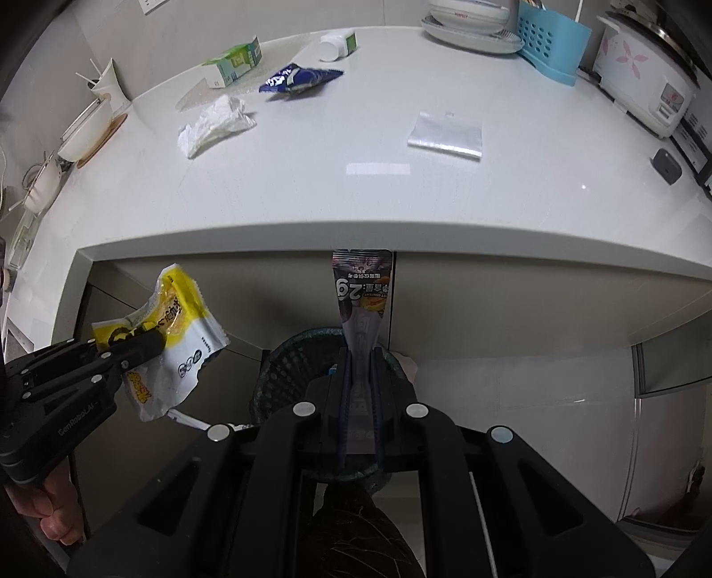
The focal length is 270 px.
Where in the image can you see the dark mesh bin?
[285, 378]

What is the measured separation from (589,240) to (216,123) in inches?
13.59

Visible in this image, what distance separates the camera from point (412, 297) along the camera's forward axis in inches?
13.17

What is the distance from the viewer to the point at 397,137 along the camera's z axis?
8.00 inches

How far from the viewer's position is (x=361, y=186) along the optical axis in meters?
0.183

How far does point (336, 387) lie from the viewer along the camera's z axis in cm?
8.9

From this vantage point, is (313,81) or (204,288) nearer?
(313,81)

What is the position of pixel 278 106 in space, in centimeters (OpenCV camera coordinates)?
(-9.3, -20.3, 24.4)

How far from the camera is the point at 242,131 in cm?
23.1

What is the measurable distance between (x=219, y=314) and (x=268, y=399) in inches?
7.81

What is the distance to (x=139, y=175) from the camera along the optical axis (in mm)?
234

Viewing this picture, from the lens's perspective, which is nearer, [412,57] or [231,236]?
[231,236]

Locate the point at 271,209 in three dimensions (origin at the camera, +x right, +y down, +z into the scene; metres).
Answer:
(-0.065, -0.057, 0.183)

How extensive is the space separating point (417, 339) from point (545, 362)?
702 millimetres

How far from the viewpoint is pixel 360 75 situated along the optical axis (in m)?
0.260

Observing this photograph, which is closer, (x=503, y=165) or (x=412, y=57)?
(x=503, y=165)

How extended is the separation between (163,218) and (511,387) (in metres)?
1.063

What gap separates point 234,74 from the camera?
286 mm
